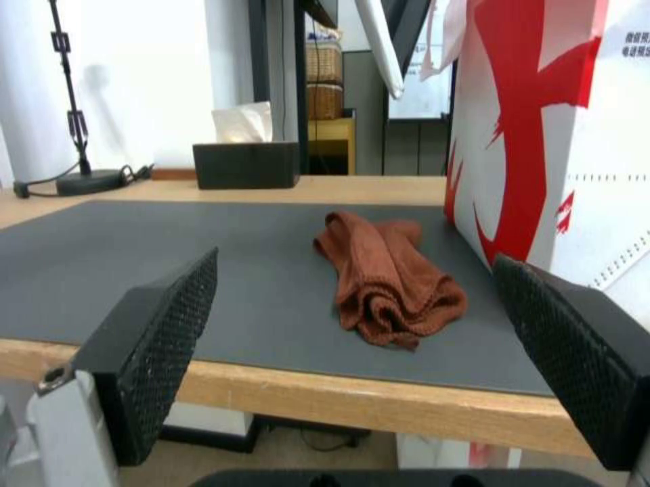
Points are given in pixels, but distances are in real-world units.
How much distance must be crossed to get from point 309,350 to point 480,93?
0.916 feet

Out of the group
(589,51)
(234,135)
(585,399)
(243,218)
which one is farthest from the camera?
(234,135)

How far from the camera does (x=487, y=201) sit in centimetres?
34.8

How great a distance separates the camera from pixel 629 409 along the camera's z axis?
0.071m

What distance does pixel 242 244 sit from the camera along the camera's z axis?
0.453 metres

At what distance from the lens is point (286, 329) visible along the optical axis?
28.2 centimetres

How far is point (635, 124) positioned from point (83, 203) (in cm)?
86.4

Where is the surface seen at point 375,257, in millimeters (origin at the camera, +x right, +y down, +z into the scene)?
(45, 7, 291)

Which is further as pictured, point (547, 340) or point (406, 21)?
point (406, 21)

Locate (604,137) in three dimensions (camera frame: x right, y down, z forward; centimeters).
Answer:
(18.9, -5.5, 22.0)

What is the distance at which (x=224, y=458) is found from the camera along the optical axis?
111.2cm

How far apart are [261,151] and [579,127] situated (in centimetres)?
61.6

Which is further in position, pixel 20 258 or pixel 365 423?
pixel 20 258

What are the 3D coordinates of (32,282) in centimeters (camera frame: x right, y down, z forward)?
(-34.0, 3.1, 38.2)

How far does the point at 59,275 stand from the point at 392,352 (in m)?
0.396

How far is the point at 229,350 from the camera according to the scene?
0.861ft

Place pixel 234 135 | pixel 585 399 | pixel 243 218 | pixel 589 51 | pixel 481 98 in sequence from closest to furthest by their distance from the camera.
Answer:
pixel 585 399, pixel 589 51, pixel 481 98, pixel 243 218, pixel 234 135

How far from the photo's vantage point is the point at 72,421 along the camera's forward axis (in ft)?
0.210

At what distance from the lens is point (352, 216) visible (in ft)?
1.249

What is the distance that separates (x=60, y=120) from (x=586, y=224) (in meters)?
1.292

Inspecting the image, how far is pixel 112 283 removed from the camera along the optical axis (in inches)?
14.55

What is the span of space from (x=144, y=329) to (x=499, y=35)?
357mm

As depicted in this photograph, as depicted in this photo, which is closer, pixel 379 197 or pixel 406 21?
pixel 379 197
